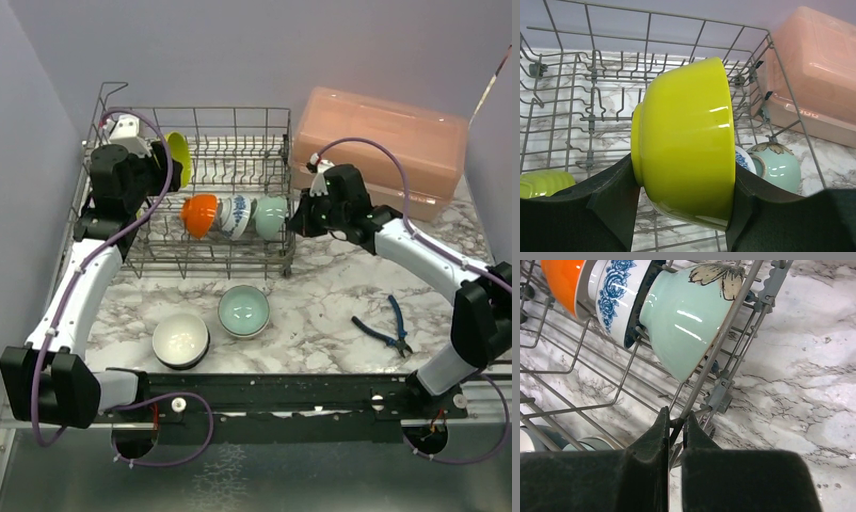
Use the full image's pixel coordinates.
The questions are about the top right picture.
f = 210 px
Question: Longest visible extent of the lime-yellow bowl located at (x=685, y=141) (metres)?
Answer: I'd put the lime-yellow bowl located at (x=685, y=141) at 0.086 meters.

